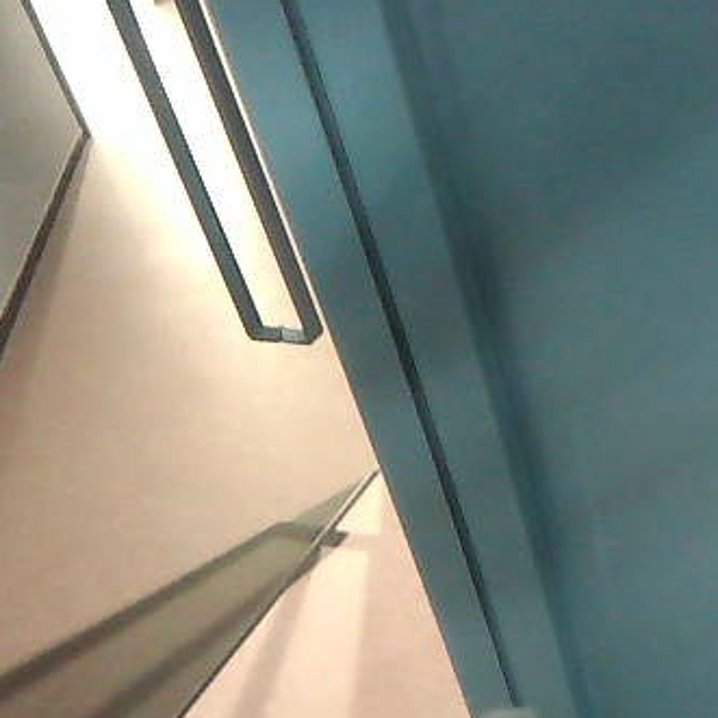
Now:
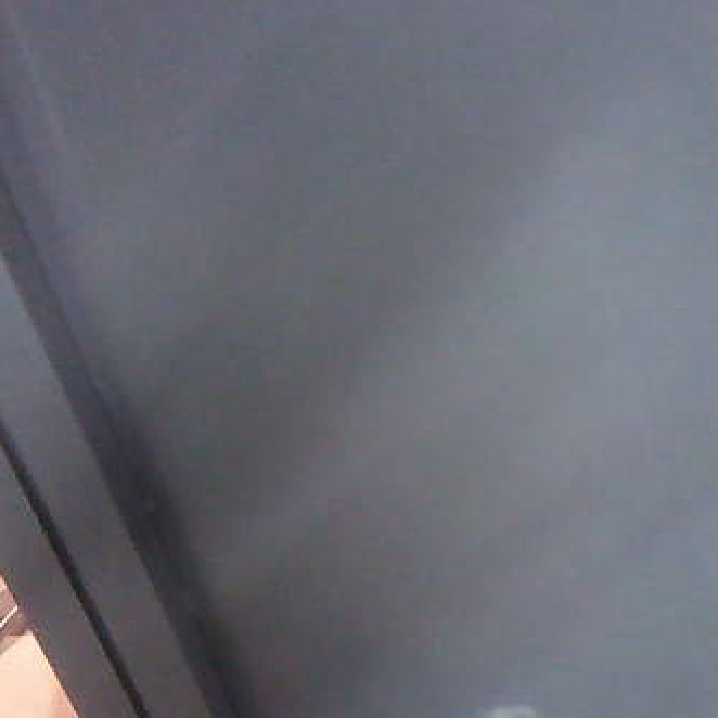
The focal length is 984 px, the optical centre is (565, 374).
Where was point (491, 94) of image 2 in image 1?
out of view
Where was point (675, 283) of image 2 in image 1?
out of view
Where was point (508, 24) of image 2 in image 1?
out of view
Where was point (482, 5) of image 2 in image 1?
out of view
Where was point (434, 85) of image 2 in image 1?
out of view
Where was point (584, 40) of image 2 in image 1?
out of view
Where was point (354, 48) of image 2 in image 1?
out of view
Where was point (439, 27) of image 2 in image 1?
out of view
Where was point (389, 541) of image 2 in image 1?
out of view
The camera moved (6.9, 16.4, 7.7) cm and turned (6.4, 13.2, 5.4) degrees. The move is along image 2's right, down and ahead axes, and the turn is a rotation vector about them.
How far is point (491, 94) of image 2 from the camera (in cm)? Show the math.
Match in image 1: out of view, so can't triangulate
Depth: about 23.3 cm
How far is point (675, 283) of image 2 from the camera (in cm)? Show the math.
Match in image 1: out of view, so can't triangulate
Depth: about 25.5 cm
